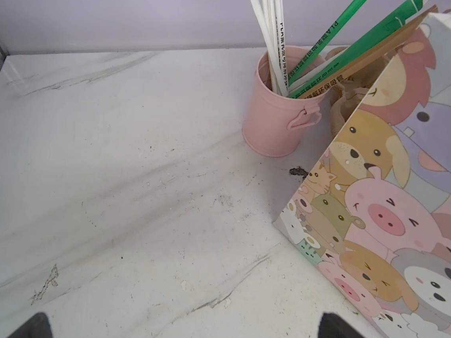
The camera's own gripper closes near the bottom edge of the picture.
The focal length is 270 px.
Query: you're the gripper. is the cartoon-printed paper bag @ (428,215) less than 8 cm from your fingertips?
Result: no
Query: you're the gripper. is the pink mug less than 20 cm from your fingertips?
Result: no
